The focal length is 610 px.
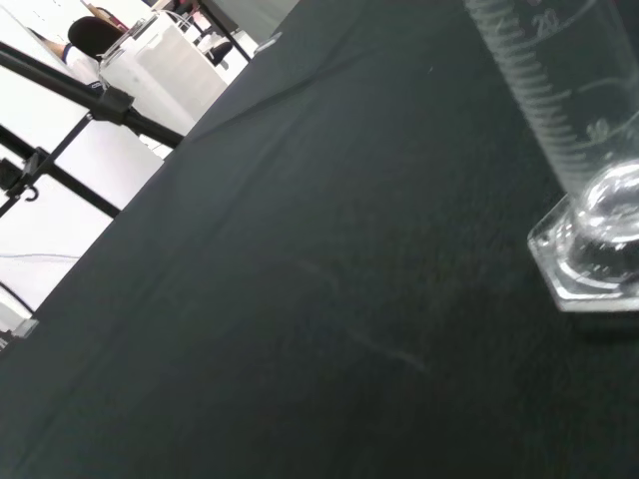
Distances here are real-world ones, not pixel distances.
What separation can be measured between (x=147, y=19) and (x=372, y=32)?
7.736 feet

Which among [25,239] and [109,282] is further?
[25,239]

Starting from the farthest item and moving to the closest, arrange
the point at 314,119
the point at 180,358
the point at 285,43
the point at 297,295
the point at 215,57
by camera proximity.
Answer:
1. the point at 215,57
2. the point at 285,43
3. the point at 314,119
4. the point at 180,358
5. the point at 297,295

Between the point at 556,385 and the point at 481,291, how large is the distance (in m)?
0.05

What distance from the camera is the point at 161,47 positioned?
8.432 ft

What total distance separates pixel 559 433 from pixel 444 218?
111 millimetres

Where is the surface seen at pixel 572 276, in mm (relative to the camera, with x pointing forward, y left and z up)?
(178, -73, -11)

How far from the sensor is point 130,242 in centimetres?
53.3

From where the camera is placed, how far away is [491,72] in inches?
12.17

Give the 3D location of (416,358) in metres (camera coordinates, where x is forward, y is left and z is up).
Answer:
(0.201, -0.031, -0.039)

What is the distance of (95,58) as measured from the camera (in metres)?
2.88

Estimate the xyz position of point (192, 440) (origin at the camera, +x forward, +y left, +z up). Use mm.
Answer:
(254, 54, -83)

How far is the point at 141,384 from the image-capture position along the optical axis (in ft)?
1.06

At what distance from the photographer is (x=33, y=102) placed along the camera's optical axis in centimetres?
213.4

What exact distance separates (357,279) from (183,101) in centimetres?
255.2

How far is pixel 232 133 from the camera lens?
0.57m

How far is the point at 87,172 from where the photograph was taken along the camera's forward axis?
2285mm

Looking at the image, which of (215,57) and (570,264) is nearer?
(570,264)

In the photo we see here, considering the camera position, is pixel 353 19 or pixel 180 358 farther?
pixel 353 19

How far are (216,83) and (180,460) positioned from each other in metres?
2.69

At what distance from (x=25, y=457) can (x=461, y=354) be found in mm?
286

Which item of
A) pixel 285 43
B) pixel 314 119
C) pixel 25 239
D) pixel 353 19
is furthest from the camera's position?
pixel 25 239

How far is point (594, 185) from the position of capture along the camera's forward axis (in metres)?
0.17
